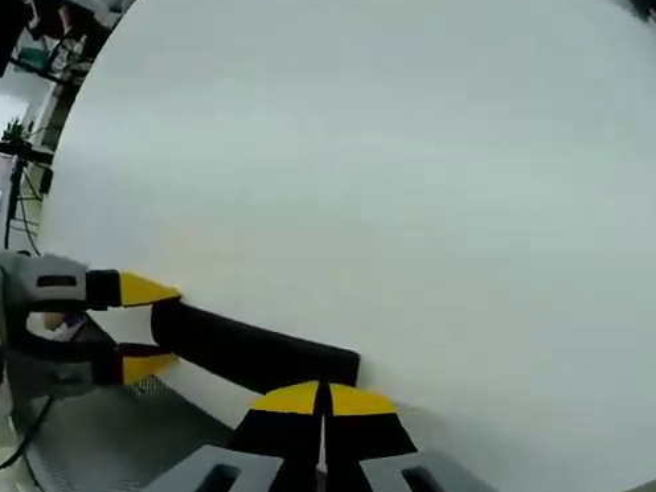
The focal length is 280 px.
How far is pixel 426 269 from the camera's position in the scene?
124mm

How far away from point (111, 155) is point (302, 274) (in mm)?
294

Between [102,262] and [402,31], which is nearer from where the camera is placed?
[402,31]

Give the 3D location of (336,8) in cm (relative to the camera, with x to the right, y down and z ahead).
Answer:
(0.8, -18.2, 15.7)

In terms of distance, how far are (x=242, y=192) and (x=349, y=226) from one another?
0.237 ft

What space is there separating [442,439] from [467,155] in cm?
14.6

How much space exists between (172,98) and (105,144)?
15.3 centimetres

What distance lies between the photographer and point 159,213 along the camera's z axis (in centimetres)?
19.4

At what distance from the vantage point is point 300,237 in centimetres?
14.8

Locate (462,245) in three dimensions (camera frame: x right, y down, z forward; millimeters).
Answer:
(62, 0, 119)

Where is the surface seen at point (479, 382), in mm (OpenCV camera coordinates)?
(73, 66, 109)

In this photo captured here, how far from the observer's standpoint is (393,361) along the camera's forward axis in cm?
12.5

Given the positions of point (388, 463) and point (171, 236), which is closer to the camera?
point (388, 463)

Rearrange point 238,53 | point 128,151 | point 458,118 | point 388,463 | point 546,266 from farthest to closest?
point 128,151 > point 238,53 > point 458,118 > point 546,266 > point 388,463

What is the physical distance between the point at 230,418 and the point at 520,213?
21.1 centimetres

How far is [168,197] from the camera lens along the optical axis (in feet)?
0.629

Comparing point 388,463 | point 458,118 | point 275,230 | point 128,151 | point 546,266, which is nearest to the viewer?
point 388,463

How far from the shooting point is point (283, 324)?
5.78 inches

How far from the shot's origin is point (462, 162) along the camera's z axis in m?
0.122

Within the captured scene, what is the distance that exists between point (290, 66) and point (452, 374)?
21.0 centimetres

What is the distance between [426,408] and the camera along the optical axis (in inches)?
4.57

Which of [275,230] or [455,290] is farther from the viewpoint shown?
[275,230]

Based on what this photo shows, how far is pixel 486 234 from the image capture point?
0.115m
